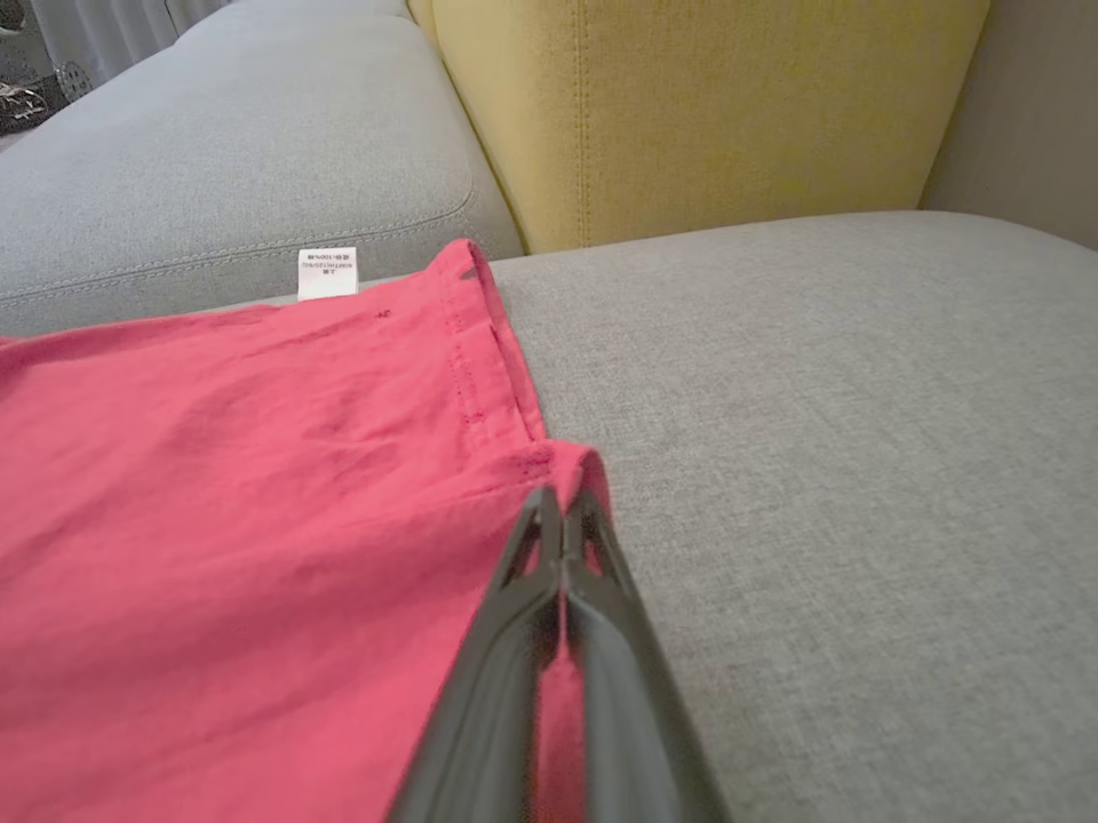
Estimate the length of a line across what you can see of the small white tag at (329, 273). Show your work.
Actual size ≈ 2.6 cm
Endpoints: (299, 275), (357, 272)
Apparent size = √((357 - 299)² + (275 - 272)²) = 58 px
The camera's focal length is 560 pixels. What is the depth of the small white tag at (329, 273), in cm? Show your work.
Distance = focal length · actual size / apparent size = 560 · 2.6 / 58 = 25.1 cm
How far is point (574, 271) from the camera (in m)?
0.269
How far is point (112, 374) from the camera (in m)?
0.197
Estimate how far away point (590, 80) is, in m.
0.339
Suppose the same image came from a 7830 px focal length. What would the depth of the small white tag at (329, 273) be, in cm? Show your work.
Distance = focal length · actual size / apparent size = 7830 · 2.6 / 58 = 351.0 cm
